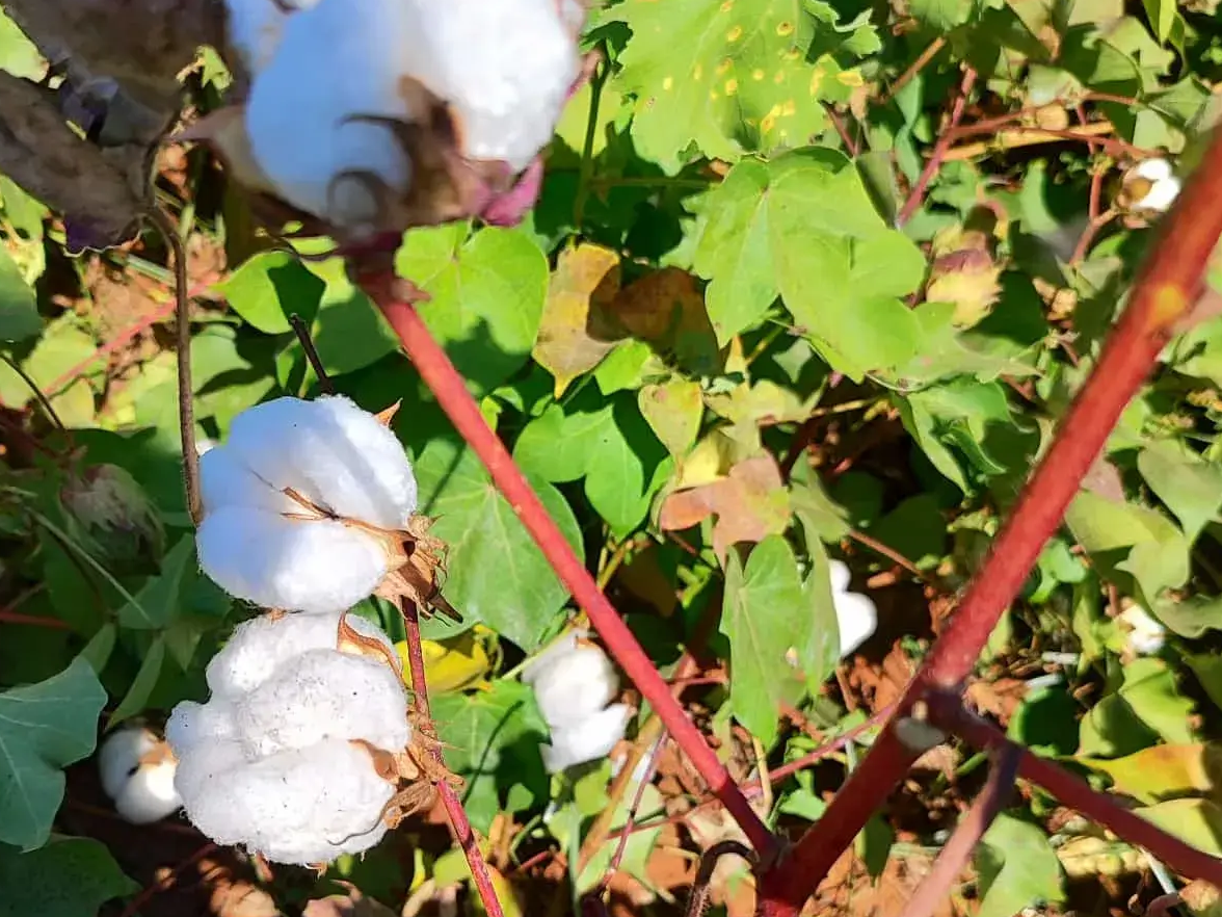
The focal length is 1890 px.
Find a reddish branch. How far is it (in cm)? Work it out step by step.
Location: (556, 549)
Endpoints: (369, 274), (764, 853)
Apparent span = sqrt((764 - 369)^2 + (853 - 274)^2) = 701 px
Real span ≈ 11.1 cm
Distance from the camera = focal length * real span / apparent span = 1890 * 11.1 / 701 = 29.9 cm
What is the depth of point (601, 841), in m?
0.672
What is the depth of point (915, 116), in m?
0.749
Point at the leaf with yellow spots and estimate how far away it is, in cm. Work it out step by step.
Location: (726, 54)
Endpoints: (610, 15), (851, 85)
Apparent span = sqrt((851 - 610)^2 + (85 - 15)^2) = 251 px
Real span ≈ 7.3 cm
Distance from the camera = focal length * real span / apparent span = 1890 * 7.3 / 251 = 55.0 cm
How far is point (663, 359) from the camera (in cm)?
60.6
